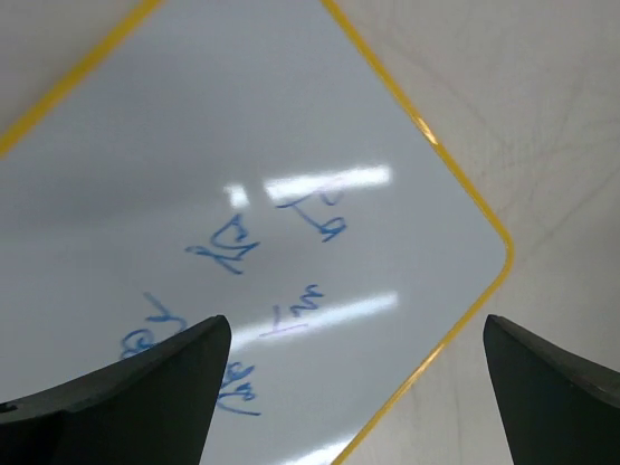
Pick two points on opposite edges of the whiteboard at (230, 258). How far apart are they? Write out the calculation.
Actual size ≈ 27.1 cm
Edge pixels: (58, 104), (389, 402)
Apparent size = √((389 − 58)² + (402 − 104)²) = 445 px
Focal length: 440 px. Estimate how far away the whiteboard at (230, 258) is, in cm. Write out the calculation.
Depth = focal length × actual size ÷ apparent size = 440 × 27.1 ÷ 445 = 26.8 cm
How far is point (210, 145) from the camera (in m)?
0.24
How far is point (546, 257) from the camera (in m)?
0.35
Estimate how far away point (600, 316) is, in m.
0.38
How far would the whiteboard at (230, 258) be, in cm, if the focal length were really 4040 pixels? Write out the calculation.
Depth = focal length × actual size ÷ apparent size = 4040 × 27.1 ÷ 445 = 246.0 cm
